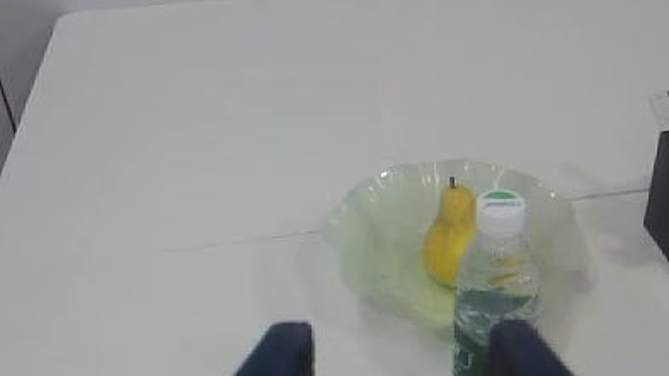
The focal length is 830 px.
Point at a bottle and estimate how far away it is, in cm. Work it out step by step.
Location: (496, 278)
Opposite edges: (457, 302), (537, 307)
Size in the image = sqrt((537 - 457)^2 + (307 - 302)^2) = 80 px
Physical size ≈ 5.3 cm
Depth = focal length * physical size / size in the image = 830 * 5.3 / 80 = 55.0 cm
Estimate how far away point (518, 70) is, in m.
1.06
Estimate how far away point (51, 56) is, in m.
1.14
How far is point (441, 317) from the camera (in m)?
0.68
